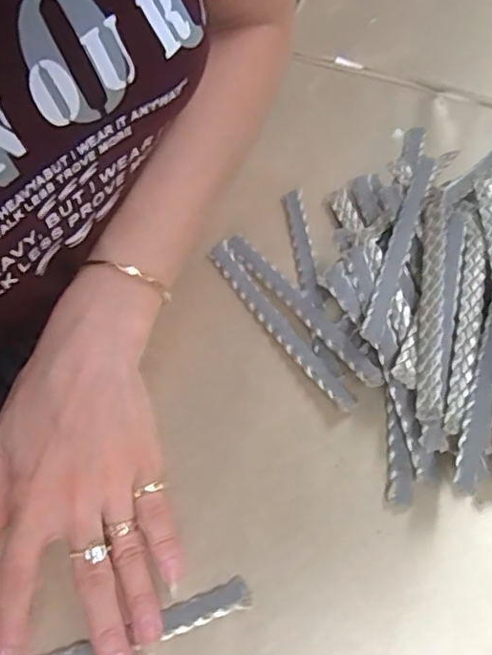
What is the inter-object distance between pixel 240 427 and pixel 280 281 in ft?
0.307

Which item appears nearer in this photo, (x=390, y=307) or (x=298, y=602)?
(x=298, y=602)

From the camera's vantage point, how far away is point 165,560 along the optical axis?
0.960 feet

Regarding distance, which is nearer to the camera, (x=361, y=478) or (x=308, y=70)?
(x=361, y=478)

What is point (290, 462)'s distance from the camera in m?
0.331

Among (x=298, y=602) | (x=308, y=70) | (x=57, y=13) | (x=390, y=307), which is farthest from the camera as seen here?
(x=308, y=70)

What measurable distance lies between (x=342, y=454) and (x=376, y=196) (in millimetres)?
173

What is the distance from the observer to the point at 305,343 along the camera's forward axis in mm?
358

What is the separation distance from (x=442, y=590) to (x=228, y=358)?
16.8 cm

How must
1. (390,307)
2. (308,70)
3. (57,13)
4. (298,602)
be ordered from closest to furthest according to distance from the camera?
(57,13) < (298,602) < (390,307) < (308,70)

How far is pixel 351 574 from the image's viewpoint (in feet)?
0.994

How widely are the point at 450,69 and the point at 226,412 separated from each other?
1.106 feet

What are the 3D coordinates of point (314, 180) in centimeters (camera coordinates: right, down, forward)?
(4.7, -10.0, 41.6)

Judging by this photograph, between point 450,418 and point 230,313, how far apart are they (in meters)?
0.145

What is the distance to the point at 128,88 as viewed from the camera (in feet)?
0.810

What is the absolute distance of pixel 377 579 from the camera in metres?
0.301

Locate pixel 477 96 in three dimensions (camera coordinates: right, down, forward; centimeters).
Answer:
(17.8, -17.8, 46.2)

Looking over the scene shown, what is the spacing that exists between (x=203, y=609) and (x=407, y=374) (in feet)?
0.503

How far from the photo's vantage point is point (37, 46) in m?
0.215

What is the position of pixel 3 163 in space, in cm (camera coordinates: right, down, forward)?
(-8.8, -5.9, 22.7)

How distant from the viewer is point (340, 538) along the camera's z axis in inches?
12.26

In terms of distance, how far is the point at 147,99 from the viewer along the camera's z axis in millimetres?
256

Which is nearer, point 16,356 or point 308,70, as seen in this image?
point 16,356
